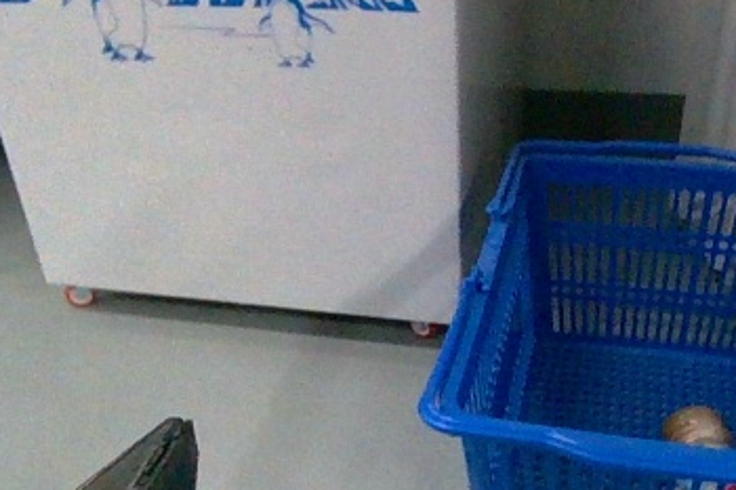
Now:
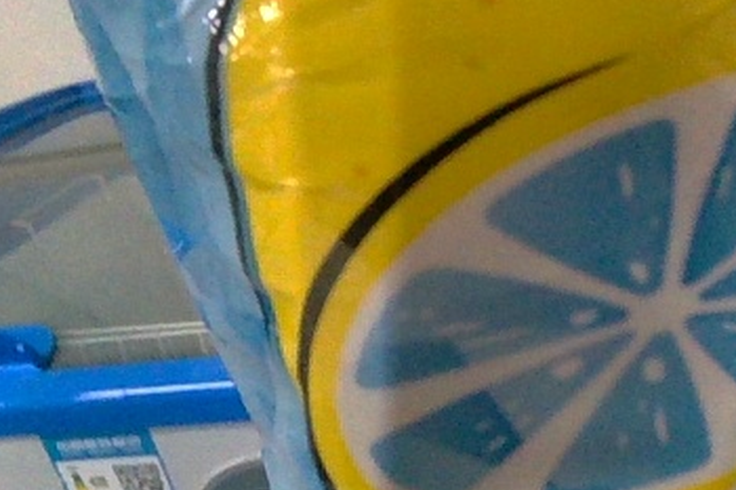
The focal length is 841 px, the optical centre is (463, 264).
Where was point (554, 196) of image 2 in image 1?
out of view
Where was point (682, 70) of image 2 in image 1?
out of view
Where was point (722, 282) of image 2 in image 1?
out of view
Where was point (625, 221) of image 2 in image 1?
out of view
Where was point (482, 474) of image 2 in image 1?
out of view
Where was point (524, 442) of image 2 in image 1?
out of view
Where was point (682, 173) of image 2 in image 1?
out of view
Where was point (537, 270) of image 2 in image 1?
out of view
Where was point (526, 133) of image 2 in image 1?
out of view
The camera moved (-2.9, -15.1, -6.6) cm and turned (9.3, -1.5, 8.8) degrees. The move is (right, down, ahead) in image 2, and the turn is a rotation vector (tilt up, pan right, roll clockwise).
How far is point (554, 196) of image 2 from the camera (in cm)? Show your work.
Match in image 1: out of view, so can't triangulate
Depth by eye ~ 5.8 cm
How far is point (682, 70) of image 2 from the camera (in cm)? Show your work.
Match in image 1: out of view, so can't triangulate
Depth by eye ~ 5.7 cm
